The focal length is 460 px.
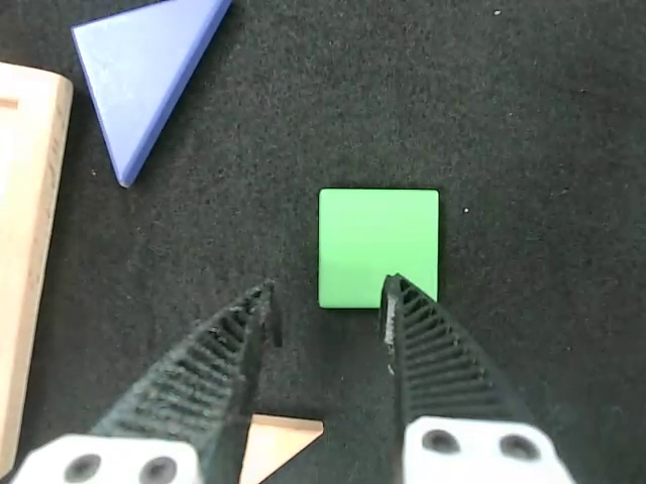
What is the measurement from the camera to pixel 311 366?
0.471 feet

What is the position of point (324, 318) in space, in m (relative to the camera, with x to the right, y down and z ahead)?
(0.002, 0.026, 0.144)

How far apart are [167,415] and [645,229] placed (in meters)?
0.147

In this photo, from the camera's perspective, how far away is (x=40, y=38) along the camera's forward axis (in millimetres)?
144

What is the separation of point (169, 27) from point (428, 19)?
7.9 centimetres

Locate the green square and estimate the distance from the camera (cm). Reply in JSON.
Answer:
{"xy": [379, 243], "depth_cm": 13.6}

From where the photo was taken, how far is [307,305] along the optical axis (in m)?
0.144

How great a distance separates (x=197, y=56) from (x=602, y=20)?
12.7 cm

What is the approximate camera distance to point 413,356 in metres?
0.098

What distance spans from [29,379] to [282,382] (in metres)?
0.079

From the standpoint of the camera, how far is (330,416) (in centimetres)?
14.4

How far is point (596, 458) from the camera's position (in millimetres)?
143

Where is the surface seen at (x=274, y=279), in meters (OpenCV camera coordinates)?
(-0.014, 0.014, 0.144)

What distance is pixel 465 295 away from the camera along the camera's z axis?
14.4 centimetres

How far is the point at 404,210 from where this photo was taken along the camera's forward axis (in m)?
0.137
